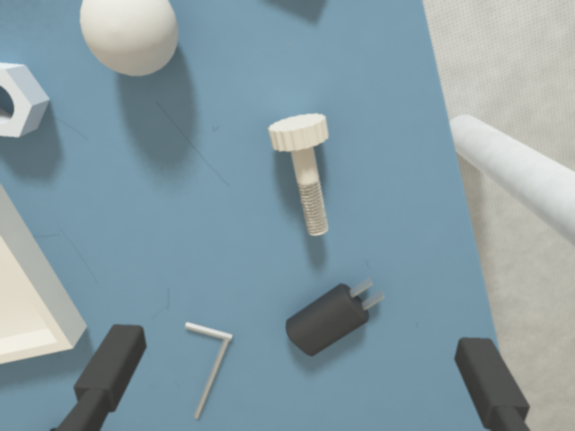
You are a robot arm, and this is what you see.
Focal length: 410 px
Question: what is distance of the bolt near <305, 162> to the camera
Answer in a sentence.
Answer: The distance from the camera to the bolt near <305, 162> is 0.207 m.

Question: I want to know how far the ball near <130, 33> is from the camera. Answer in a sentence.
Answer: The camera is separated from the ball near <130, 33> by 0.164 m.

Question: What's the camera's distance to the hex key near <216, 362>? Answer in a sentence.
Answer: The hex key near <216, 362> sits 0.287 m from the camera.

